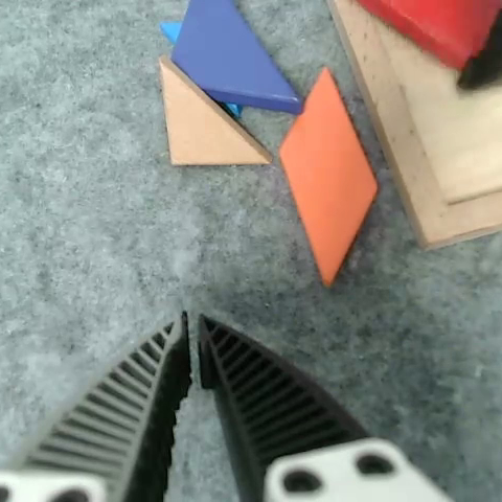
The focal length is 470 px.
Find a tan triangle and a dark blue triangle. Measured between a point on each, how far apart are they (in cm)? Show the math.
Tan triangle: at (202, 130), depth ≈ 14.7 cm
Dark blue triangle: at (229, 53), depth ≈ 15.6 cm
Offset in the image plane ≈ 2.8 cm
Depth offset = 15.6 - 14.7 = 0.9 cm
Total distance = √(offset in the image plane² + depth offset²) = √(2.8² + 0.9²) = 2.9 cm
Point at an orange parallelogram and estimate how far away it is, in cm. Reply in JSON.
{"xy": [327, 183], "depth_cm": 14.1}
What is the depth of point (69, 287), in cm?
14.9
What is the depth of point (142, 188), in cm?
15.6
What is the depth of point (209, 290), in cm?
14.5
